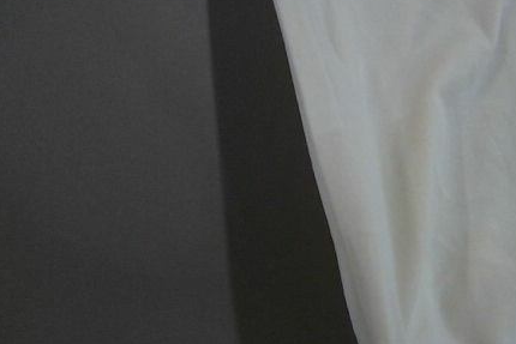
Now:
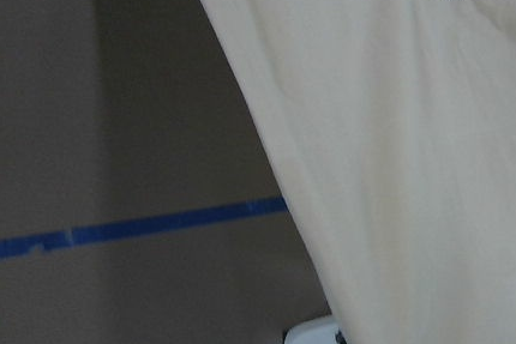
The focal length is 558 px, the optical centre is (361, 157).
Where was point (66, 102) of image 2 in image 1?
out of view
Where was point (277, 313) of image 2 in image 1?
out of view
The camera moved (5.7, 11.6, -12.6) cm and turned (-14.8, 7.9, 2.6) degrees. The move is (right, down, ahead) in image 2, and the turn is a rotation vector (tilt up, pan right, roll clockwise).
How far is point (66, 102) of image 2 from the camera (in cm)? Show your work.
Same point in image 1: out of view, so can't triangulate
Depth by eye ≈ 32.6 cm
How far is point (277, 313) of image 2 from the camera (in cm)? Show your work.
Same point in image 1: out of view, so can't triangulate
Depth by eye ≈ 36.5 cm
